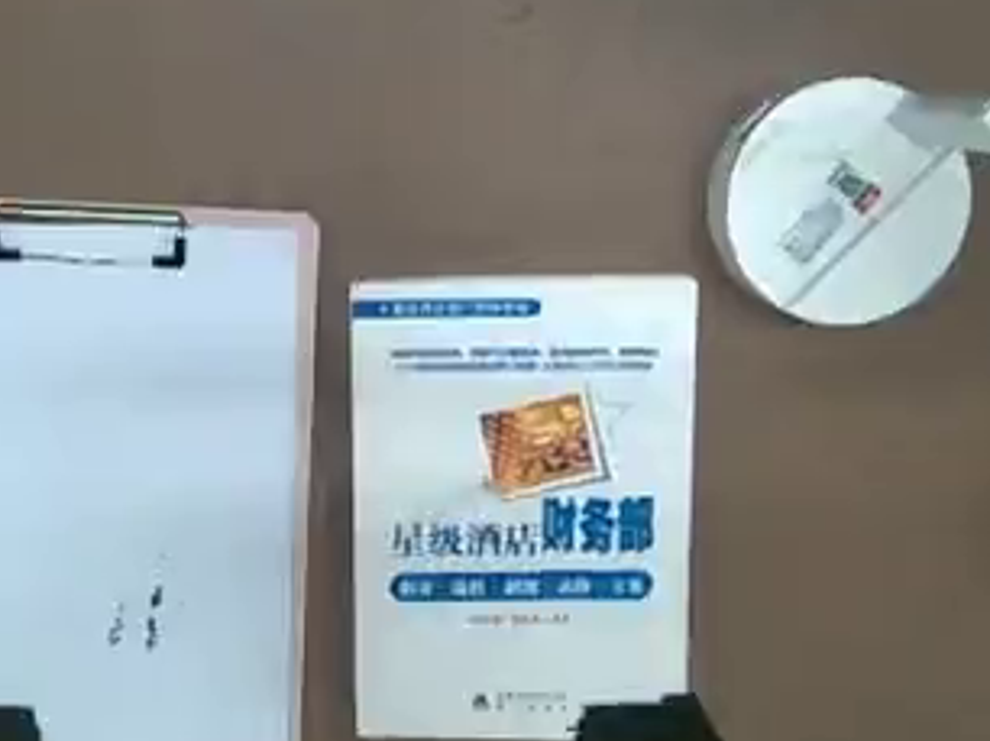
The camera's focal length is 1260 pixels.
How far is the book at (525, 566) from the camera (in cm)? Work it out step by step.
Physical span ≈ 24.2 cm
Edge pixels: (525, 279), (525, 736)
Span in the image = 736 − 279 = 457 px
Depth = focal length × physical span ÷ span in the image = 1260 × 24.2 ÷ 457 = 66.7 cm
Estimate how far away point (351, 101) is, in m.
0.610
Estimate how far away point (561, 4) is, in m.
0.603
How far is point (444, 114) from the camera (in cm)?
61.1
